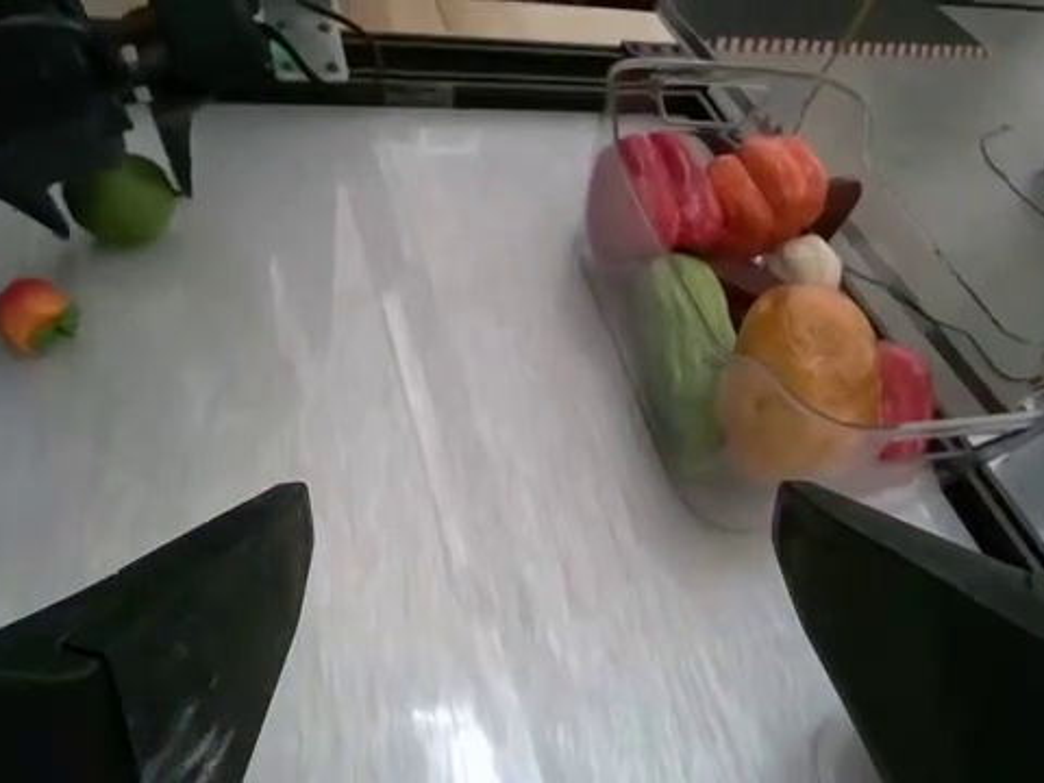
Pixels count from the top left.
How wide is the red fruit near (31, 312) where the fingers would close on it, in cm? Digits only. 3.3
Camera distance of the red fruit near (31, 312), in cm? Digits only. 32.2
